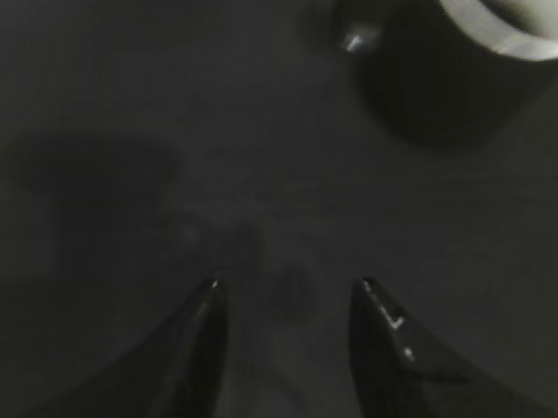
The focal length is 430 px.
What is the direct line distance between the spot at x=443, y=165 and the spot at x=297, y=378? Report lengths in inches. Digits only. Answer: 5.9
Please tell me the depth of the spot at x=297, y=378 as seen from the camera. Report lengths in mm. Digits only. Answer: 216
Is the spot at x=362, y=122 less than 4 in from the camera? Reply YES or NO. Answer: NO
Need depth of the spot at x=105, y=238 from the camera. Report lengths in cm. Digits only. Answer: 22.4
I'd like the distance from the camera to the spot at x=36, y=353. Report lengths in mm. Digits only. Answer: 205
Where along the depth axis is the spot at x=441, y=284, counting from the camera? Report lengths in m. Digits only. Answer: 0.240
